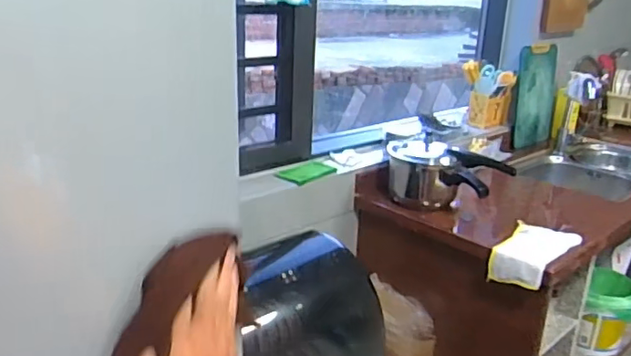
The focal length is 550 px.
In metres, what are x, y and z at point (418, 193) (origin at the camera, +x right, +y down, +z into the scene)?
(0.278, 0.041, 1.493)

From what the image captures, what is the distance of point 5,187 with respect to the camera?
0.763 m

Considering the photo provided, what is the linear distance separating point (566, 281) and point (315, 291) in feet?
2.669

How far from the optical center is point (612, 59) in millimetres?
2421

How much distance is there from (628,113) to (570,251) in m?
1.324

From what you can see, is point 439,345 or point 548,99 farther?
point 548,99

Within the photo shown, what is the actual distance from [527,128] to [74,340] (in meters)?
1.770

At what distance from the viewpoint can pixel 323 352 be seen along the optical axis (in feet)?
3.771

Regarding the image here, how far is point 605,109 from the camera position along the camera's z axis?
2400 mm

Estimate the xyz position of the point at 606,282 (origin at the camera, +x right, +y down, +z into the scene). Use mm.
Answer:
(1076, 386, 2034)

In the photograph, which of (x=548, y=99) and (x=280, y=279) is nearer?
(x=280, y=279)

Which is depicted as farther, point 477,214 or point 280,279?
point 477,214

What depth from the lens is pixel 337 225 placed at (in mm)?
1543

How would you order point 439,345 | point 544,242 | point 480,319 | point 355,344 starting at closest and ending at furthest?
1. point 355,344
2. point 544,242
3. point 480,319
4. point 439,345

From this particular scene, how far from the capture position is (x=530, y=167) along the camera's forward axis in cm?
198.9

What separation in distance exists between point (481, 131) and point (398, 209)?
55.9 cm

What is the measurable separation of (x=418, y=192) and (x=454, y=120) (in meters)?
0.483

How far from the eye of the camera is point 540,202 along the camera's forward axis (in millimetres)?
2134

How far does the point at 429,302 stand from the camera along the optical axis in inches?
63.37

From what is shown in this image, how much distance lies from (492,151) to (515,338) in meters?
0.716

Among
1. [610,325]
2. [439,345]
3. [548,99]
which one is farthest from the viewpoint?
[548,99]

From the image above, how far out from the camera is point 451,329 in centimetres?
156.1

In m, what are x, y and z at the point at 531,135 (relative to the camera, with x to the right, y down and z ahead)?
(0.816, -0.160, 2.083)
